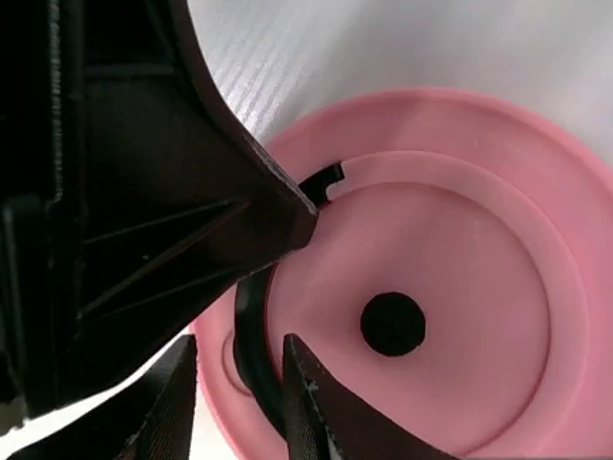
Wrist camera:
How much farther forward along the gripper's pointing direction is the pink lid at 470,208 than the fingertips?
2 cm.

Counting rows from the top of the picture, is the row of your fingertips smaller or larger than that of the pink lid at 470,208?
Larger.

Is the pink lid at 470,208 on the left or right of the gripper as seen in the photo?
Right.

